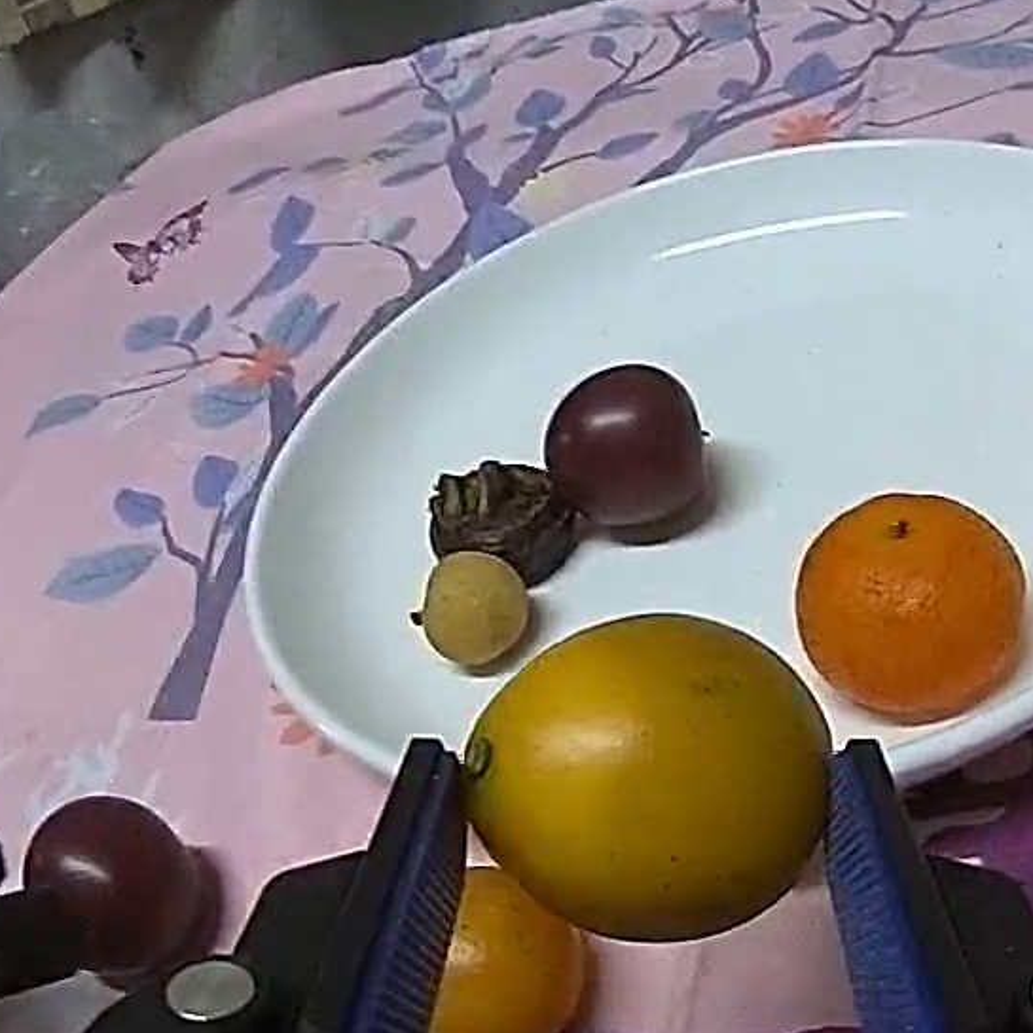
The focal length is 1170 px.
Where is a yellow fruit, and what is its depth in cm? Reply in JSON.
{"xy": [645, 774], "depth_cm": 11.1}
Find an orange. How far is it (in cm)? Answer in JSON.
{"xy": [908, 586], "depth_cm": 20.4}
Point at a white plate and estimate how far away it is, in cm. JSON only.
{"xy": [1003, 328], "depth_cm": 30.7}
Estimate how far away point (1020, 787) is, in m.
0.20
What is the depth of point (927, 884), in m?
0.10
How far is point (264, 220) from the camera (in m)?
0.54
